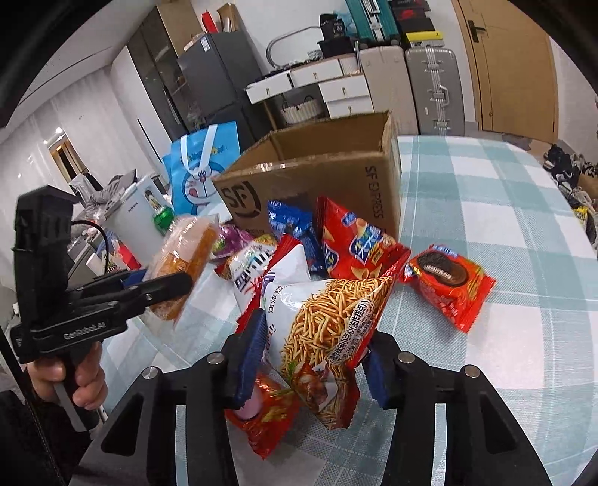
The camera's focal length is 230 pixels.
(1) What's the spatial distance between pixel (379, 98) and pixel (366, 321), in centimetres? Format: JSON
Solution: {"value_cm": 170.6}
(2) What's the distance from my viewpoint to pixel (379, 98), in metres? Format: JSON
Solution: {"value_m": 1.259}
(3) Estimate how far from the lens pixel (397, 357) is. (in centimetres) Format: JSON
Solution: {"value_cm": 7.7}
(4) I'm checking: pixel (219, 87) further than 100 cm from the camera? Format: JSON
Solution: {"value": true}
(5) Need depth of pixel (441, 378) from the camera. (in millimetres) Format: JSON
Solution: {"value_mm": 67}
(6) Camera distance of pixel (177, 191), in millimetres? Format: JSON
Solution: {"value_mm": 581}
